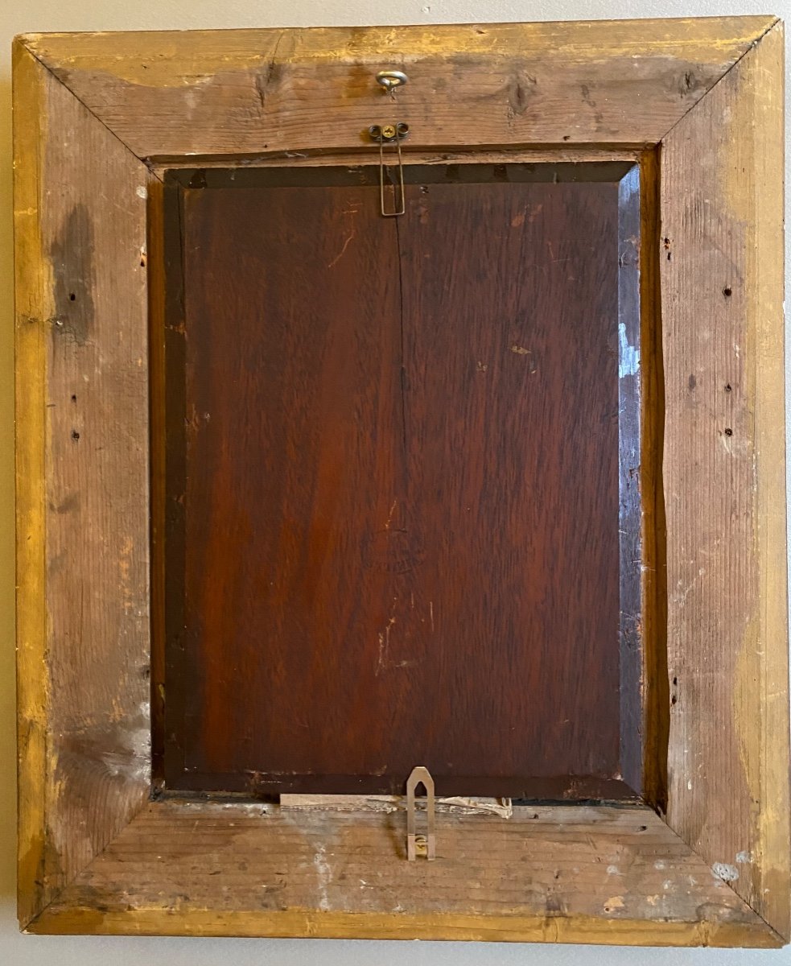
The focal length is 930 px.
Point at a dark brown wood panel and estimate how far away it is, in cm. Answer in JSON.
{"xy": [397, 484], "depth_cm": 52.2}
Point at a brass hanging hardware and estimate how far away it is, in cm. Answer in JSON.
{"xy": [398, 184], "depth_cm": 51.9}
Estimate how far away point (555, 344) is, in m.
0.517
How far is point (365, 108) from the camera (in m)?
0.520
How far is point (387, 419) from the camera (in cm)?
52.2
